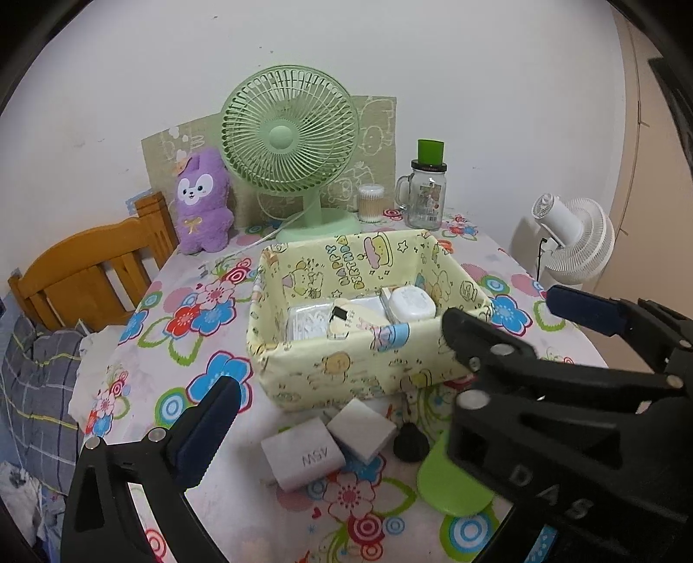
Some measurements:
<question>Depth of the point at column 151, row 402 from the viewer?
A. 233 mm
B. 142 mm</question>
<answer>A.</answer>
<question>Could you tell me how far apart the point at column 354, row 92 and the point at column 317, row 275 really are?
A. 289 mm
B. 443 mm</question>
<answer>B.</answer>
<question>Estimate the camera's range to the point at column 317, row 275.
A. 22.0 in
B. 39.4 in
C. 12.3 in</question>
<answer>C.</answer>
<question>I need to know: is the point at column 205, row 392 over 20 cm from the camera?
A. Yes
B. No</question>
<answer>A.</answer>
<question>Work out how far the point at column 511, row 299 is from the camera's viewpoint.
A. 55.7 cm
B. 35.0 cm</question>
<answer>B.</answer>
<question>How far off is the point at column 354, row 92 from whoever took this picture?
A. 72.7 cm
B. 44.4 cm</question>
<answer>B.</answer>
